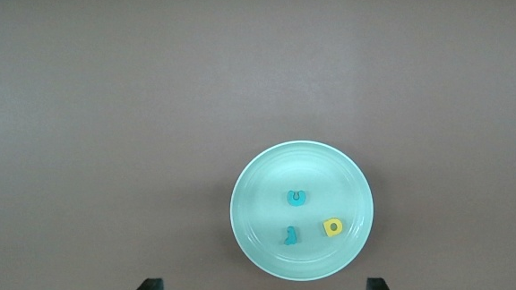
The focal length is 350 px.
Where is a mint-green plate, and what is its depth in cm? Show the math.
Location: (309, 166)
Edge pixels: (251, 160), (351, 260)
Size in the image = sqrt((351 - 251)^2 + (260 - 160)^2) = 141 px
Actual size: about 19.6 cm
Distance = focal length * actual size / size in the image = 350 * 19.6 / 141 = 48.7 cm
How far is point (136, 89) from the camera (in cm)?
49.1
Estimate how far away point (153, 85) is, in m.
0.490
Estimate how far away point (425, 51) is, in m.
0.486
